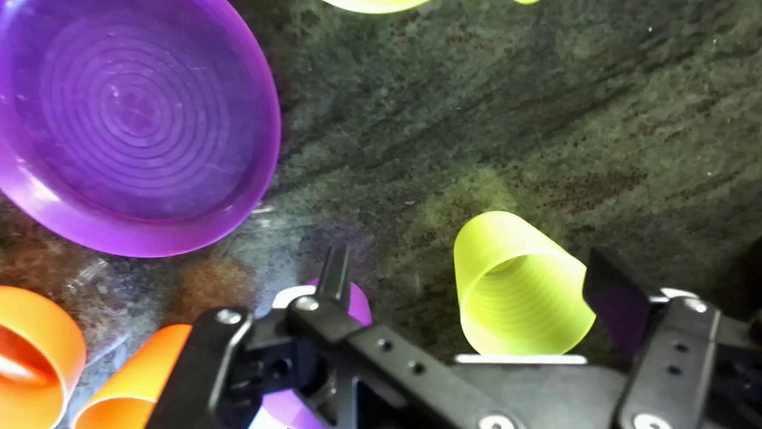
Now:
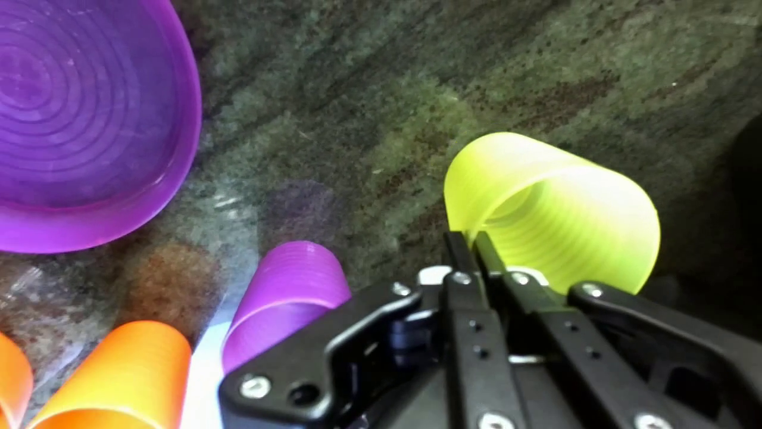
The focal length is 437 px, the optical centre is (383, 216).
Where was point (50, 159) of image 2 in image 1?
[145, 178]
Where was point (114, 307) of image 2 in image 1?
[166, 308]
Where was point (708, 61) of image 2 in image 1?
[732, 172]
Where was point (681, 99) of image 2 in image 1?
[704, 202]
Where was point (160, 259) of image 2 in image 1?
[214, 273]
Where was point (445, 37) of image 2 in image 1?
[492, 122]
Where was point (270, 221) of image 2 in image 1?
[314, 255]
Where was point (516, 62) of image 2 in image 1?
[553, 151]
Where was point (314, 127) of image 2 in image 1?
[366, 182]
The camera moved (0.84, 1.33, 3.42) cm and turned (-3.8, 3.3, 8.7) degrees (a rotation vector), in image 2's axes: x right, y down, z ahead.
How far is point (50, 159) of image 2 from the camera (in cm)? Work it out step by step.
In image 1: (145, 178)
Lens distortion: small
Without the rotation = (145, 178) rotated by (3.8, -3.3, -8.7) degrees = (105, 187)
Parallax in x = 105 - 50 = 55 px
Pixels from centre = 105 - 383 = -278 px
Depth = (focal length * move right - pixels from centre * move ahead) / parallax = (437 * 0.84 - (-278) * 3.42) / 55 = (367.08 - (-950.76)) / 55 = 1317.84 / 55 = 24.0 cm
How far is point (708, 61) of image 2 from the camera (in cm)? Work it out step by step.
In image 1: (732, 172)
Lens distortion: small
Without the rotation = (732, 172) rotated by (3.8, -3.3, -8.7) degrees = (684, 96)
Parallax in y = 96 - 61 = 35 px
Pixels from centre = 96 - 216 = -120 px
Depth = (focal length * move down - pixels from centre * move ahead) / parallax = (437 * 1.33 - (-120) * 3.42) / 35 = (581.21 - (-410.4)) / 35 = 991.61 / 35 = 28.3 cm
